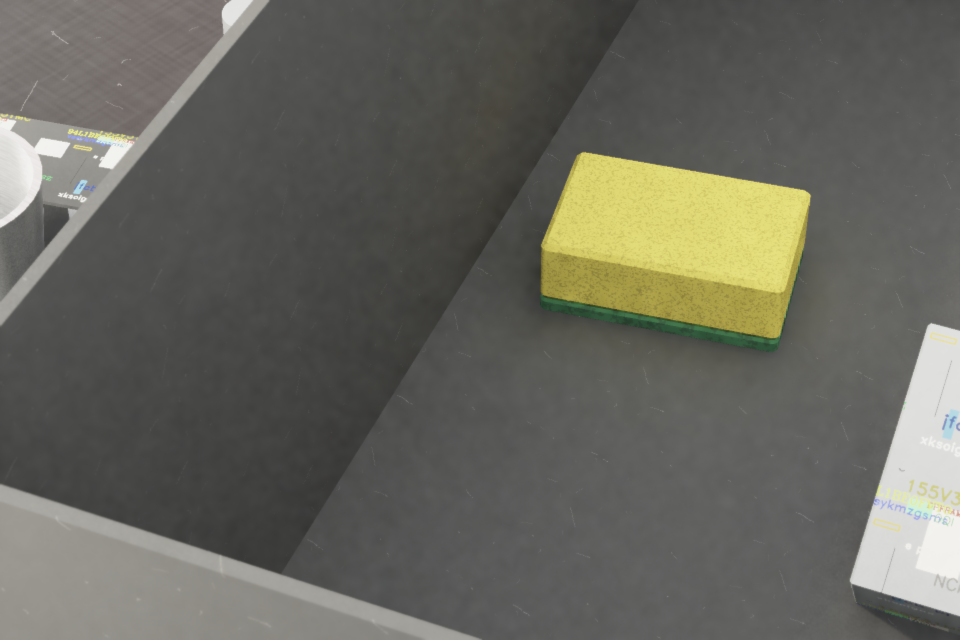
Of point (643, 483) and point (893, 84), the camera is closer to point (643, 483).
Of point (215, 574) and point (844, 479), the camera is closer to point (215, 574).
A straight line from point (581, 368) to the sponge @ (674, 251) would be 5.5cm long.
